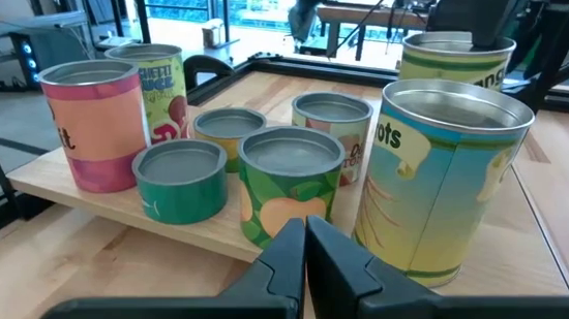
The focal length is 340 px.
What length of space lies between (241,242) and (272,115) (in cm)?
32.6

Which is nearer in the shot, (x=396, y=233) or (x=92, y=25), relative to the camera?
(x=396, y=233)

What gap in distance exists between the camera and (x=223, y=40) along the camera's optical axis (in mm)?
3722

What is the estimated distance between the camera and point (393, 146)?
0.163m

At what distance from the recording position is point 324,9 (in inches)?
71.97

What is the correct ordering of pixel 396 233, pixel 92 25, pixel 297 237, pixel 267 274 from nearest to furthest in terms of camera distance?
pixel 267 274, pixel 297 237, pixel 396 233, pixel 92 25

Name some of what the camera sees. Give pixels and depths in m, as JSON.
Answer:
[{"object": "shorter cans", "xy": [181, 180], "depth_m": 0.227}]

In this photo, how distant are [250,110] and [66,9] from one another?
378.6 cm

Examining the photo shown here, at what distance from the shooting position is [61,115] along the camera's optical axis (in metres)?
0.221

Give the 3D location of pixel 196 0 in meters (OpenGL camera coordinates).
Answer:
(-1.096, 1.967, -4.163)

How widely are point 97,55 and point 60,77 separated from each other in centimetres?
375.8

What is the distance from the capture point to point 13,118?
7.831 feet

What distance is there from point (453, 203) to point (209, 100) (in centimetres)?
46.0

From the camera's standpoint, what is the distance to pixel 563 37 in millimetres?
271

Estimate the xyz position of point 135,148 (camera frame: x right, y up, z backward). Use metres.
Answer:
(-0.113, 0.009, -0.249)

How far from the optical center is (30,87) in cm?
278.9

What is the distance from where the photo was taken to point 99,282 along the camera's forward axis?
0.233m

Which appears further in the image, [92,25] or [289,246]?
[92,25]
